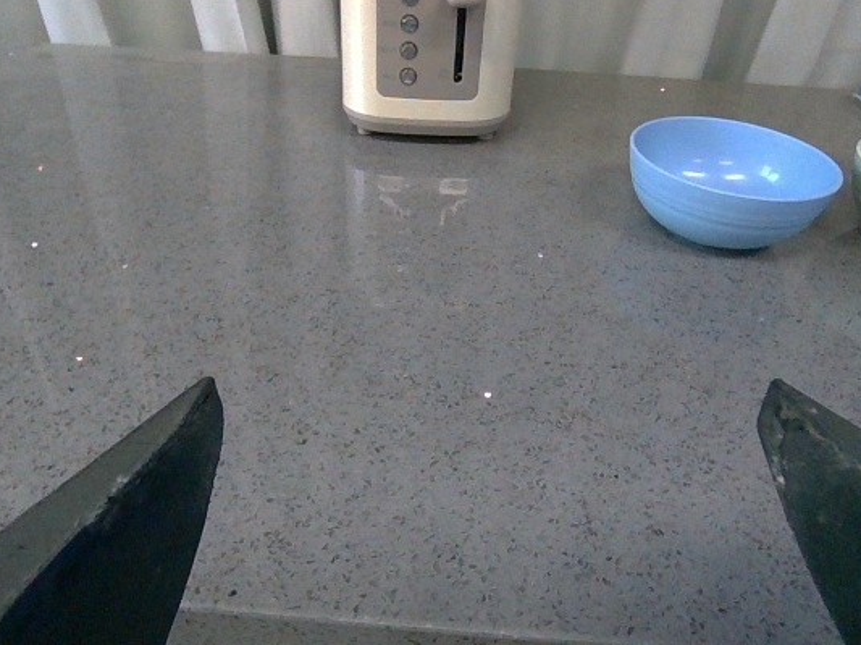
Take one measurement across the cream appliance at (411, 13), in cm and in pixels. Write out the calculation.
Actual size ≈ 14.2 cm
Edge pixels: (341, 11), (519, 17)
Size in pixels = √((519 − 341)² + (17 − 11)²) = 178 px
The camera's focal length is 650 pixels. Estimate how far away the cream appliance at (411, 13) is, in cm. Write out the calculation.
Distance = focal length × actual size ÷ size in pixels = 650 × 14.2 ÷ 178 = 51.9 cm
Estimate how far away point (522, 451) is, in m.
0.279
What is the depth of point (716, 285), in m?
0.397
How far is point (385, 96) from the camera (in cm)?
53.7
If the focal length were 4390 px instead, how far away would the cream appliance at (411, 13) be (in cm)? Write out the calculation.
Distance = focal length × actual size ÷ size in pixels = 4390 × 14.2 ÷ 178 = 350.2 cm
